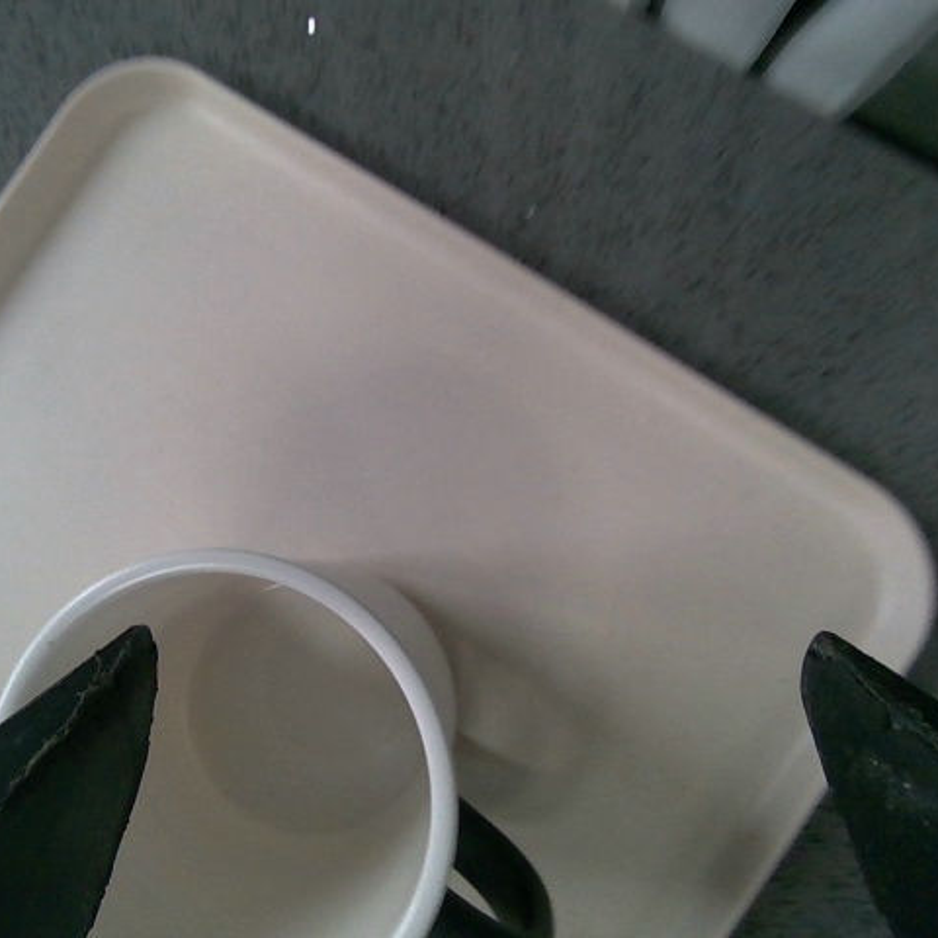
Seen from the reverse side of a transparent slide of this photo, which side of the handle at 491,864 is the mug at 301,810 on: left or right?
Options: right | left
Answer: right
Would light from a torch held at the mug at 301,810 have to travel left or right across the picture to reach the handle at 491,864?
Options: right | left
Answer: right
